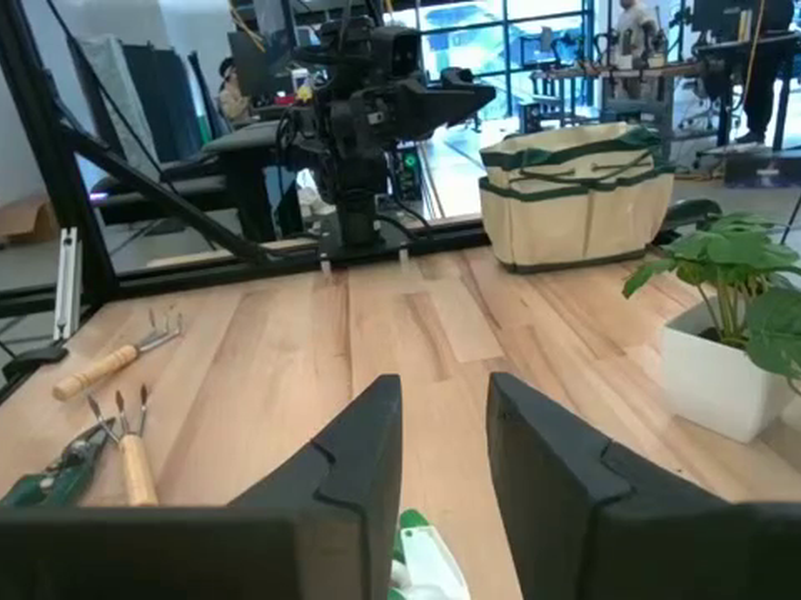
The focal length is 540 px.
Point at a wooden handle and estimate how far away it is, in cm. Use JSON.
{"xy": [79, 382], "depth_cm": 49.6}
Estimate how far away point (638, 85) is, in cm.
441.7
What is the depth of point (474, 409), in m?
0.408
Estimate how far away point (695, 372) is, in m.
0.342
